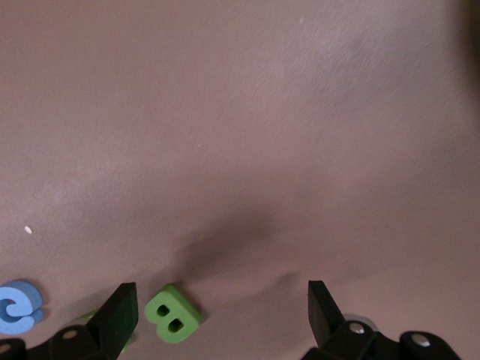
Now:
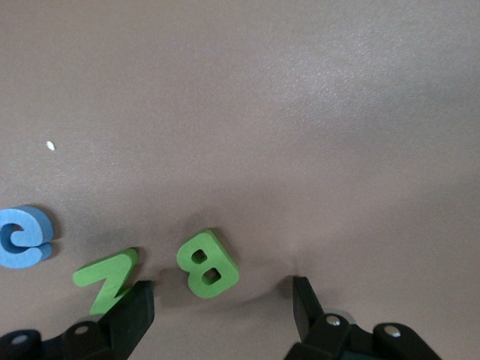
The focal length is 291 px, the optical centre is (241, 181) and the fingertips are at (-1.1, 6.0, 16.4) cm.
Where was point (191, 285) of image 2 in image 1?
[160, 334]
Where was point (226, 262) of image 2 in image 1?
[187, 313]
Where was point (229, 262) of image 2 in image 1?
[189, 313]
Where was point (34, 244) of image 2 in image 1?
[26, 313]
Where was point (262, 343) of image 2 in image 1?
out of view
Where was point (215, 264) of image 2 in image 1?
[177, 315]
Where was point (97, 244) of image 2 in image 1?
[80, 304]
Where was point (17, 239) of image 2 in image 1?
[12, 311]
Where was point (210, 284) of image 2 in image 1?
[175, 332]
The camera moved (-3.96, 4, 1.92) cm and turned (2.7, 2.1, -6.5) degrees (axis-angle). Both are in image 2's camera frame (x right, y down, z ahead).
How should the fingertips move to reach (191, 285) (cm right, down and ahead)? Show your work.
In image 1: (160, 334)
Lens distortion: small
Without the rotation = (160, 334) rotated by (-2.7, -2.1, 6.5) degrees = (128, 343)
Shift in x = 128 - 191 = -63 px
Pixels from centre = 128 - 241 = -113 px
Depth = (focal length * move right - pixels from centre * move ahead) / shift = (291 * (-3.96) - (-113) * 1.92) / (-63) = (-1152.36 - (-216.96)) / (-63) = -935.4 / (-63) = 14.8 cm
Right of the camera = (x - centre x) * depth / focal length = (191 - 241) * 14.8 / 291 = -2.5 cm
Down from the camera = (y - centre y) * depth / focal length = (285 - 181) * 14.8 / 291 = 5.3 cm
Offset = (right, down, depth) - fingertips = (-2.5, 5.3, 14.8) - (-1.1, 6.0, 16.4) = (-1.4, -0.7, -1.6) cm
Would closing now pinch that exact spot? yes
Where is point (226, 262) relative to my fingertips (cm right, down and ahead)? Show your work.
In image 1: (187, 313)
Lens distortion: small
Without the rotation = (187, 313) rotated by (-2.7, -2.1, 6.5) degrees = (159, 323)
Shift in x = 159 - 226 = -67 px
Pixels from centre = 159 - 241 = -82 px
Depth = (focal length * move right - pixels from centre * move ahead) / shift = (291 * (-3.96) - (-82) * 1.92) / (-67) = (-1152.36 - (-157.44)) / (-67) = -994.92 / (-67) = 14.8 cm
Right of the camera = (x - centre x) * depth / focal length = (226 - 241) * 14.8 / 291 = -0.8 cm
Down from the camera = (y - centre y) * depth / focal length = (262 - 181) * 14.8 / 291 = 4.1 cm
Offset = (right, down, depth) - fingertips = (-0.8, 4.1, 14.8) - (-1.1, 6.0, 16.4) = (0.3, -1.9, -1.6) cm
Would closing now pinch that exact spot? no
